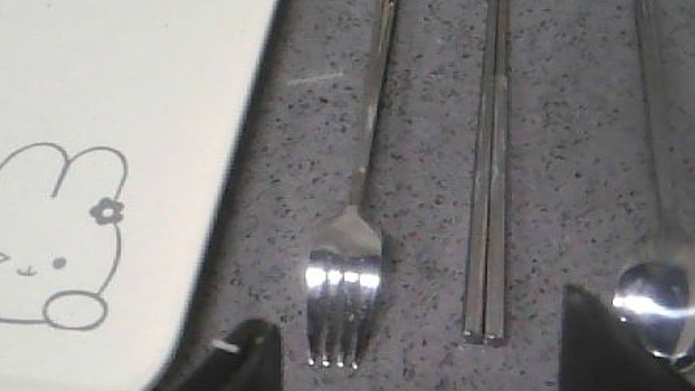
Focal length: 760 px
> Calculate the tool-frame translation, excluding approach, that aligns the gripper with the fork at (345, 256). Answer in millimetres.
27 left, 54 down
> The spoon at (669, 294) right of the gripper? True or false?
True
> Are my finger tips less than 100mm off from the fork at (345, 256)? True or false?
False
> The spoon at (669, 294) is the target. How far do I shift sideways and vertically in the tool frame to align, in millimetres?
85 right, 65 down
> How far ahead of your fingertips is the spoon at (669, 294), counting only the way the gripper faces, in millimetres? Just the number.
135
